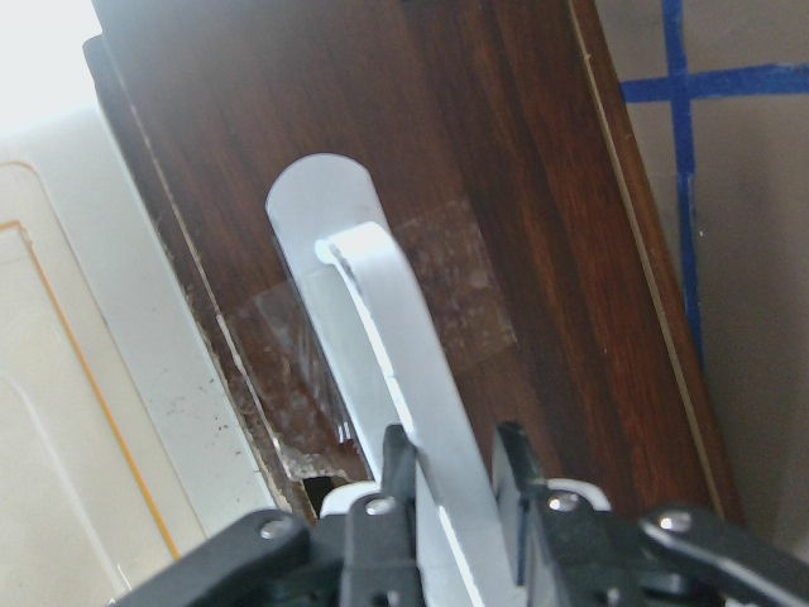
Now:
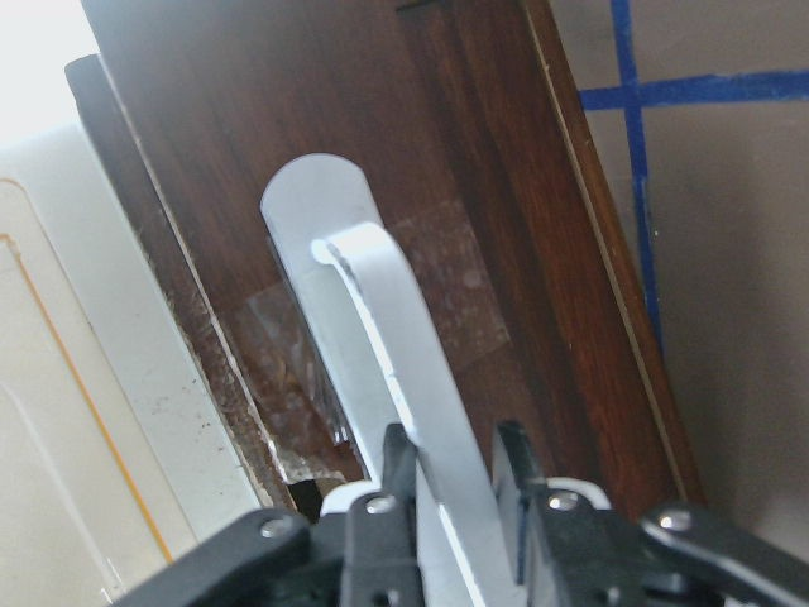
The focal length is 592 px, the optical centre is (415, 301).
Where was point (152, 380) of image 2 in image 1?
[168, 378]
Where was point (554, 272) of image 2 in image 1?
[590, 273]
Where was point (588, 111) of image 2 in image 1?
[629, 104]
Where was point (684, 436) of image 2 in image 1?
[721, 448]
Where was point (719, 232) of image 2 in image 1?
[772, 233]
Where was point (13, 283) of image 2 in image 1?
[23, 274]
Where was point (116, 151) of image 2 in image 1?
[135, 135]
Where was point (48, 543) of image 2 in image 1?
[56, 548]
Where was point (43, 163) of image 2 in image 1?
[58, 147]
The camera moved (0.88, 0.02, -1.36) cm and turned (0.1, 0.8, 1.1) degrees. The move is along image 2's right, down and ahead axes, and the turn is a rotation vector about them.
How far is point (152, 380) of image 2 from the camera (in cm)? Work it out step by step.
Same point in image 1: (168, 378)
Lens distortion: small
With the camera's turn undone = (168, 378) rotated by (-0.1, -0.8, -1.1) degrees = (160, 384)
Shift in x = 160 - 152 = 8 px, too small to triangulate
Depth by eye ≈ 22.6 cm
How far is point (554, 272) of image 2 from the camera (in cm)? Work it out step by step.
Same point in image 1: (590, 273)
Lens distortion: small
With the camera's turn undone = (590, 273) rotated by (-0.1, -0.8, -1.1) degrees = (580, 271)
Shift in x = 580 - 554 = 26 px
Pixels from centre = 580 - 415 = 165 px
Depth = (focal length × move right - pixels from centre × move ahead) / shift = (592 × 0.88 - 165 × (-1.36)) / 26 = (520.96 - (-224.4)) / 26 = 745.36 / 26 = 28.7 cm
